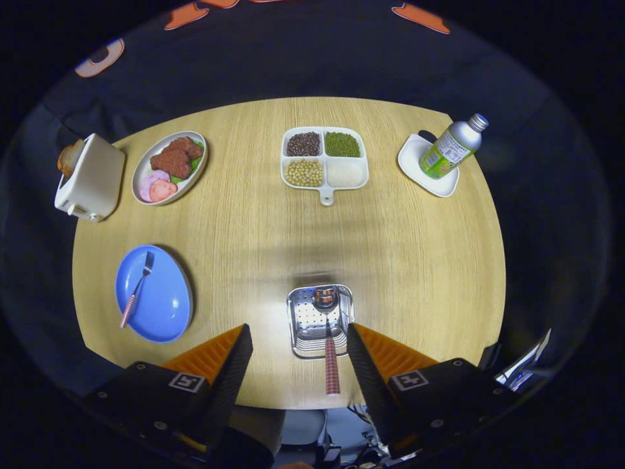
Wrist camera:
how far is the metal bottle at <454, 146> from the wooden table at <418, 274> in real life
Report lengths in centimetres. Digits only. 24.1
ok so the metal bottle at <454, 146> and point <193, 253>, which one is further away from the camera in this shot point <193, 253>
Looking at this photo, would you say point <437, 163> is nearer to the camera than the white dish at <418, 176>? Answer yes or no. yes
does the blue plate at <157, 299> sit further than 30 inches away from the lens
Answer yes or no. no
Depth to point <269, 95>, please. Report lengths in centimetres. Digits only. 46.3
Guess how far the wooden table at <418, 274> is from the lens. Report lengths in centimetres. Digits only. 31.4
